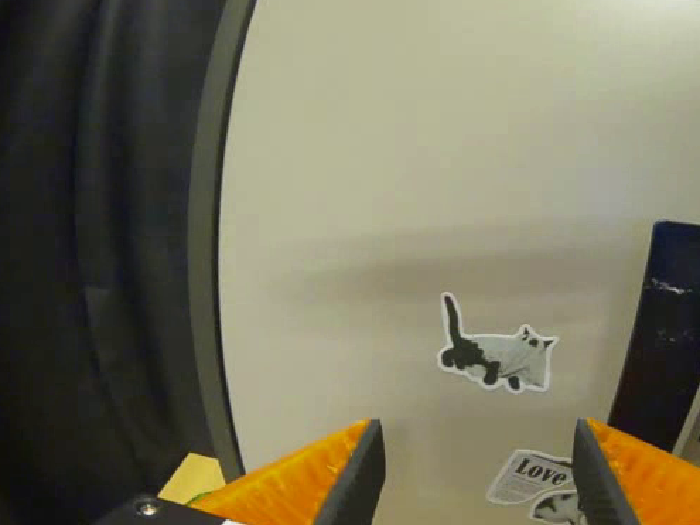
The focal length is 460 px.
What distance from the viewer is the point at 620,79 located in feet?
0.46

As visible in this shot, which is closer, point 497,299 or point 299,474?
point 299,474

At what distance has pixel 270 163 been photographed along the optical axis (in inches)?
7.91

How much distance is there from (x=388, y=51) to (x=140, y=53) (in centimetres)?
54.9

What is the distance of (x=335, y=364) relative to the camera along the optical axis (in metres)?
0.21

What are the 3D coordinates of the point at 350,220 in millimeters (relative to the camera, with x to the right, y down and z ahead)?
(0, -20, 191)

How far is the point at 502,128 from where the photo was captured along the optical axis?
0.527 feet

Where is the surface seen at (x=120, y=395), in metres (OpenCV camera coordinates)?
(-0.373, 0.232, 0.618)

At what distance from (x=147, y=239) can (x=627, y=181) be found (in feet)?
2.02

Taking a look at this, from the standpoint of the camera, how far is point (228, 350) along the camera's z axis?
0.763ft

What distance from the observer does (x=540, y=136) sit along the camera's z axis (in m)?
0.16

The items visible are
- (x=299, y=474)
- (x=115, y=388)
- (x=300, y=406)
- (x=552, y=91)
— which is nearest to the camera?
(x=299, y=474)

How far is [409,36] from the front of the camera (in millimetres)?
167

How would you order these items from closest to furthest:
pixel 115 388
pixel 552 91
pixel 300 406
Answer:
pixel 552 91 → pixel 300 406 → pixel 115 388

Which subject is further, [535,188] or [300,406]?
[300,406]

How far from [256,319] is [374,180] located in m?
0.10

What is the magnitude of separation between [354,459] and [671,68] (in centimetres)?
19.8

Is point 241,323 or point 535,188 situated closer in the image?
point 535,188

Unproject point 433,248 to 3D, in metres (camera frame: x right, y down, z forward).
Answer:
(0.034, -0.006, 0.180)

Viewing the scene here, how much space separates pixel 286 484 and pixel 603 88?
0.19 m

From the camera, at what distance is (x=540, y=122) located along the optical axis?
155 millimetres

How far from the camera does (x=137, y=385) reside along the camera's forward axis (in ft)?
2.11

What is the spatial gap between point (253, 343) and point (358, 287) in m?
0.07
